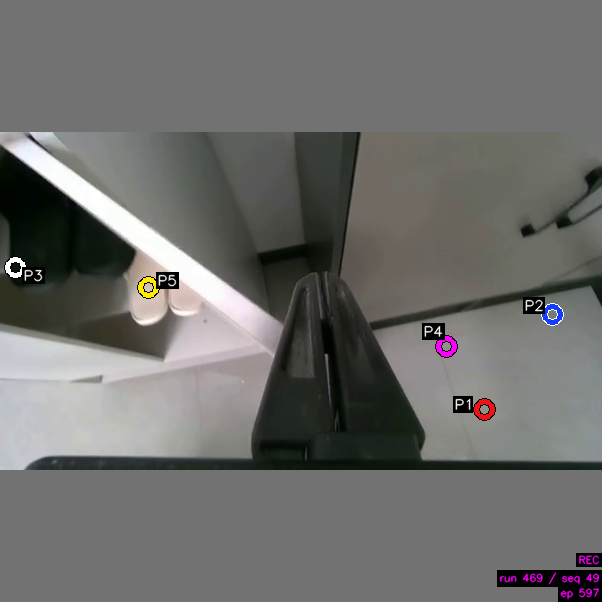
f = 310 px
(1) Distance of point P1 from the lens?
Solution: Its depth is about 93.7 centimeters.
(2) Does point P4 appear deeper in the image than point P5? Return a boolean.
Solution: true
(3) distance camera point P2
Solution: Roughly 100.5 centimeters from the viewpoint.
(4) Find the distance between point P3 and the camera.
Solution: It's roughly 37.3 centimeters from the lens.
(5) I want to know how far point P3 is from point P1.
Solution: roughly 114.9 centimeters
